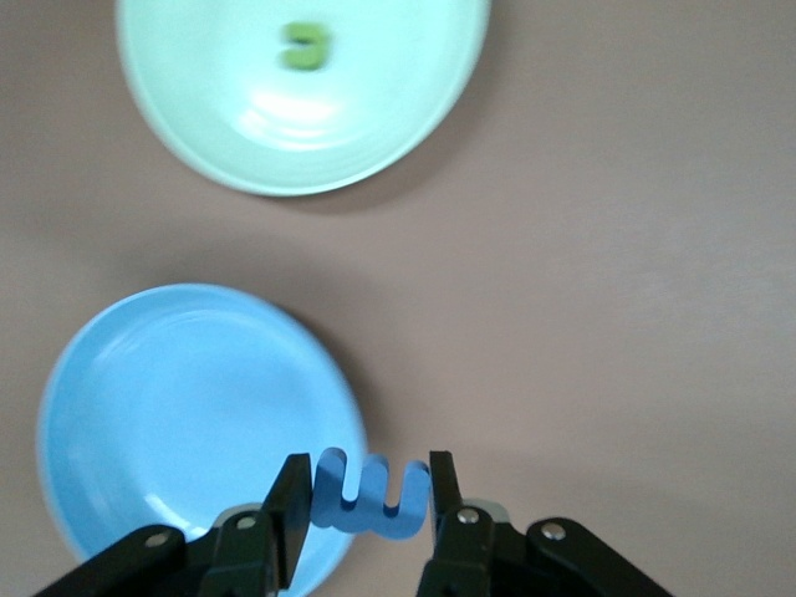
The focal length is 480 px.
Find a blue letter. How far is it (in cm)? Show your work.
Location: (370, 498)
Endpoints: (365, 531), (377, 456)
Span in pixels = √((377 - 365)² + (531 - 456)²) = 76 px
True span ≈ 2.3 cm
Distance = focal length × true span / span in pixels = 480 × 2.3 / 76 = 14.5 cm
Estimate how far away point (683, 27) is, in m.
0.248
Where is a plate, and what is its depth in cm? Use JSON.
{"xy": [372, 136], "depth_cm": 26.5}
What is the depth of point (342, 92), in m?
0.270
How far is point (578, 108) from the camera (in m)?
0.256
